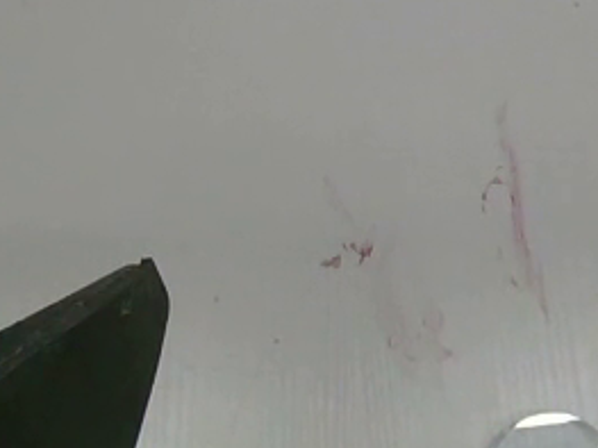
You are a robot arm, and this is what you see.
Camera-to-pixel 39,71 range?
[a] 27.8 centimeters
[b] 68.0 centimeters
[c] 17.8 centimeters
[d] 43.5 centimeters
d
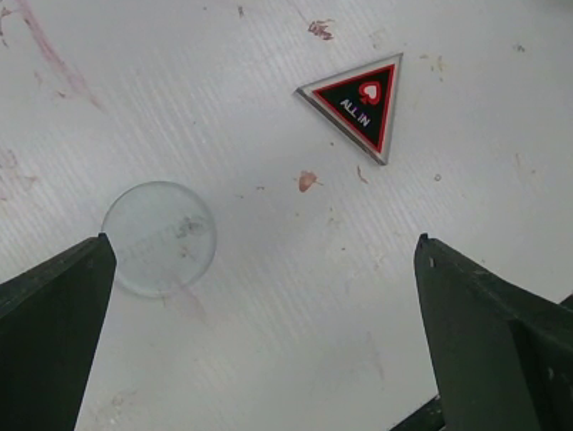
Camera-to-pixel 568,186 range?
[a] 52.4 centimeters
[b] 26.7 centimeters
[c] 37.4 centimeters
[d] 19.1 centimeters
c
